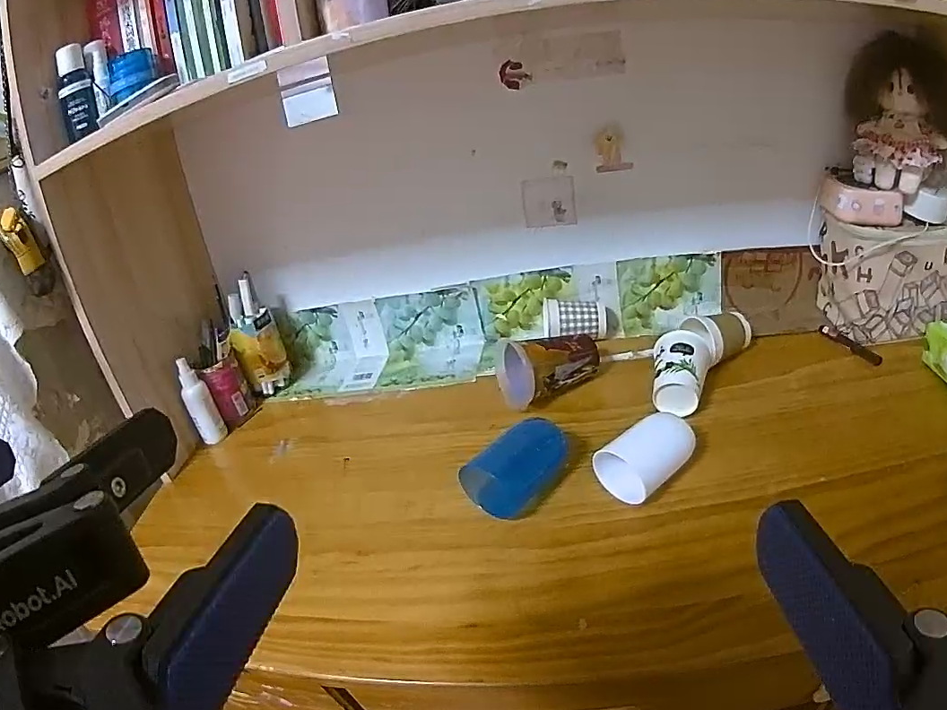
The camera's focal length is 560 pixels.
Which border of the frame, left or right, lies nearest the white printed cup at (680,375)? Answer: right
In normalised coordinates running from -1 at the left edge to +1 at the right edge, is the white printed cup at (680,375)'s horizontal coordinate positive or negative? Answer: positive
